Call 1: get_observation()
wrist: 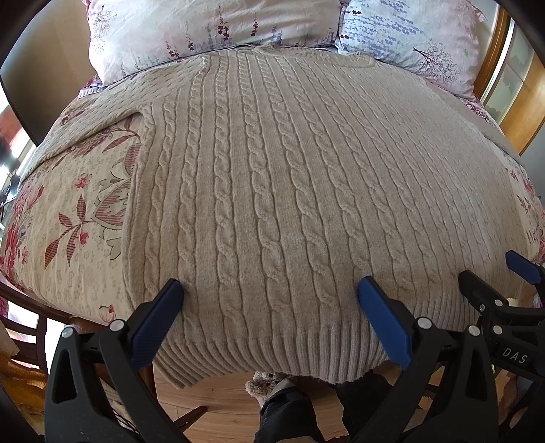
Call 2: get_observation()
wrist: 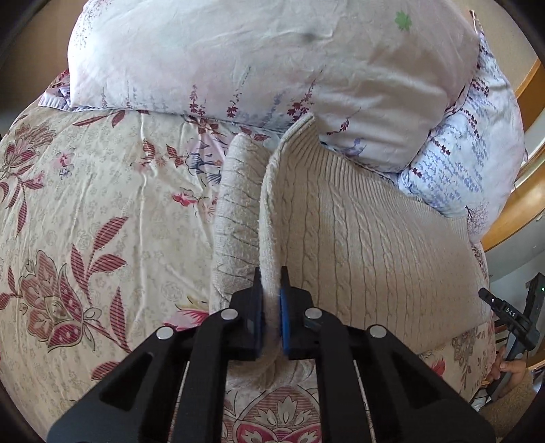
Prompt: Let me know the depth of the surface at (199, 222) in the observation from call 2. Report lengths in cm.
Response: Approx. 14.9 centimetres

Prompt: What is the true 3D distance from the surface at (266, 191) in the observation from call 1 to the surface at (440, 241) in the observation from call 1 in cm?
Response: Approx. 13.1 centimetres

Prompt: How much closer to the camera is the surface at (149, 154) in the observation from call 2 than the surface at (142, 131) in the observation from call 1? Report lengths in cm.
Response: 2.4 centimetres

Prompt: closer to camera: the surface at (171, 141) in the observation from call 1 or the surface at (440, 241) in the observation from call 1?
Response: The surface at (440, 241) in the observation from call 1

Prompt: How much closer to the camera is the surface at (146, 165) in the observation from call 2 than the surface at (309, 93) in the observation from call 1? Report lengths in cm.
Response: 4.0 centimetres

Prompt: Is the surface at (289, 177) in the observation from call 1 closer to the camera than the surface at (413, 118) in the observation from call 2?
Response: Yep

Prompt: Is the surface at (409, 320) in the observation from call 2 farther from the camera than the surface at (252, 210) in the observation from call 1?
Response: Yep

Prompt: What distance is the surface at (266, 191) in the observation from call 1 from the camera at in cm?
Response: Approx. 13.2 centimetres

